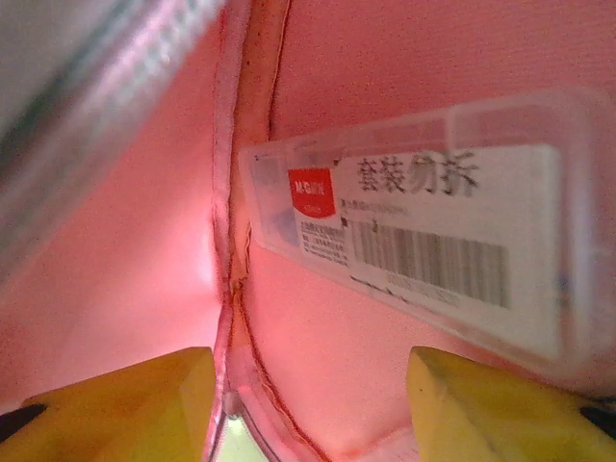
The spot at pixel (x=270, y=395) is farther from the camera than the spot at pixel (x=407, y=431) by 0.07 metres.
The spot at pixel (x=131, y=397) lies at roughly 0.07 metres from the camera.
The camera sees the spot at pixel (x=439, y=446) at a depth of 0.07 metres.
The spot at pixel (x=192, y=406) is at a depth of 0.08 metres.
The distance between the lens and the spot at pixel (x=455, y=390) is 0.07 metres.
The camera is separated from the spot at pixel (x=133, y=415) by 0.06 metres.
